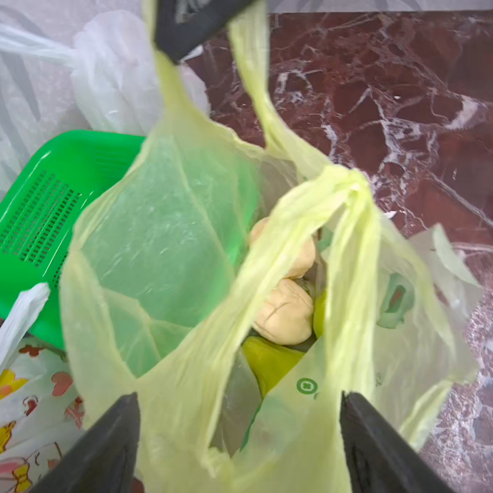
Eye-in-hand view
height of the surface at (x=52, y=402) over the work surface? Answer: 0.073 m
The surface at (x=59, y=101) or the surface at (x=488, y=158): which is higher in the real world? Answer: the surface at (x=59, y=101)
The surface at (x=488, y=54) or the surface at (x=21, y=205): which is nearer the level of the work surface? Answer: the surface at (x=488, y=54)
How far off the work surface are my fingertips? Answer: 0.253 m
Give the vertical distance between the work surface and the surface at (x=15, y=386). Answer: 0.099 m
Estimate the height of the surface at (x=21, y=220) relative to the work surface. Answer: 0.073 m
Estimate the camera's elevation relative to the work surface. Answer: 0.358 m
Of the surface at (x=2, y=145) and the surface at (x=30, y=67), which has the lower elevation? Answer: the surface at (x=2, y=145)
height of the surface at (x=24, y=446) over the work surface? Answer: 0.086 m
